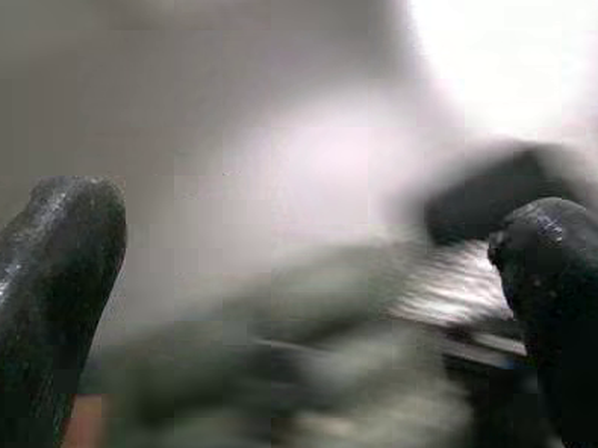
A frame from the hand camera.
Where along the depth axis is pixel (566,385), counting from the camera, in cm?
8.3 centimeters
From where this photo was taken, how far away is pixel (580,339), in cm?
8.0 centimeters
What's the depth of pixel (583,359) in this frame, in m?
0.079 meters
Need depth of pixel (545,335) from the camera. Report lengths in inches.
3.5 inches
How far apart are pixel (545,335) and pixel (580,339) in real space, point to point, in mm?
9 millimeters
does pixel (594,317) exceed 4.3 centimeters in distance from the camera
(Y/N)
Y
